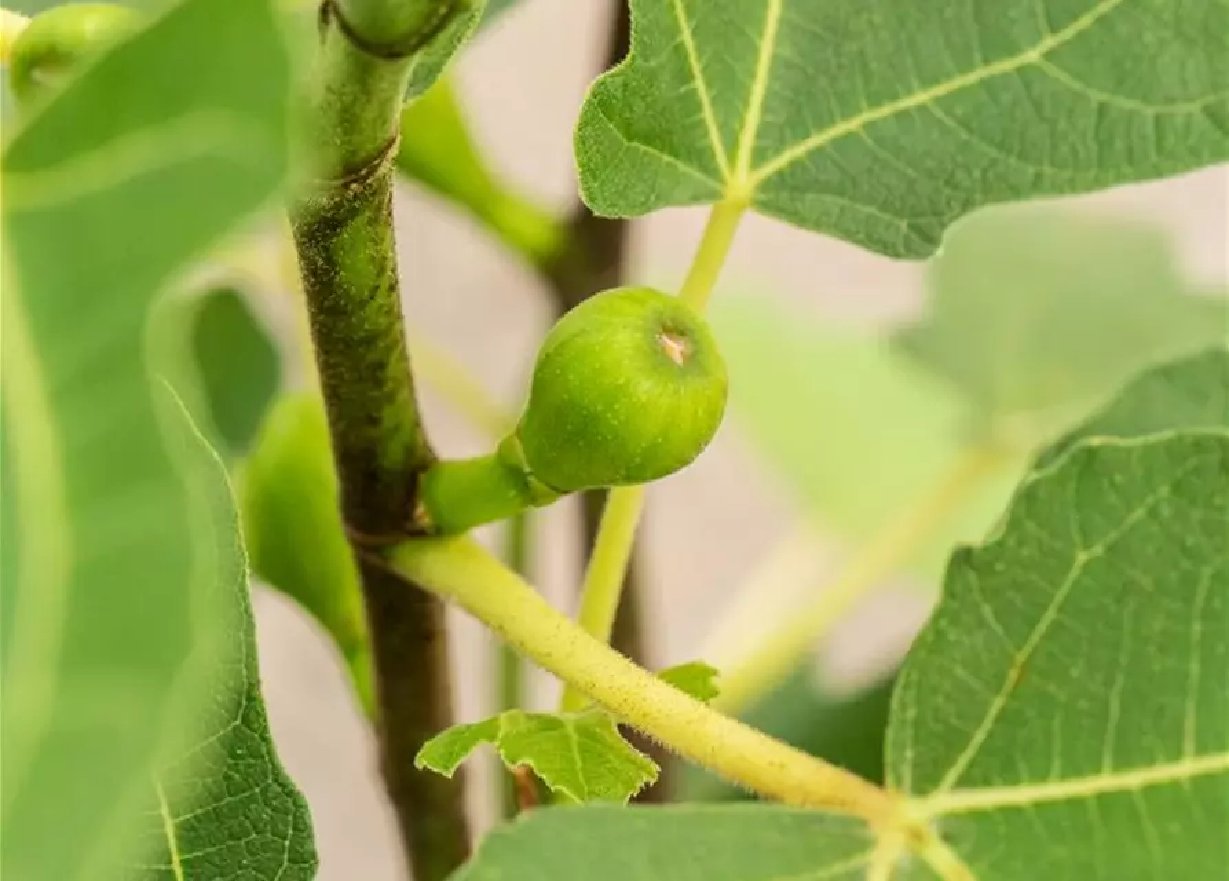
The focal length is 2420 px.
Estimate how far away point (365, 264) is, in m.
0.237
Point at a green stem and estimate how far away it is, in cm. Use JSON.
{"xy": [633, 496], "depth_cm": 28.9}
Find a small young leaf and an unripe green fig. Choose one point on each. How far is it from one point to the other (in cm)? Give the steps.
Small young leaf: pixel (306, 527), depth ≈ 31.5 cm
Unripe green fig: pixel (622, 393), depth ≈ 24.4 cm
Difference in the image plane ≈ 4.4 cm
Depth difference = 31.5 - 24.4 = 7.1 cm
Straight-line distance = √(difference in the image plane² + depth difference²) = √(4.4² + 7.1²) = 8.4 cm
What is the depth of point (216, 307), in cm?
43.7
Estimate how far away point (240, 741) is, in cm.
25.7
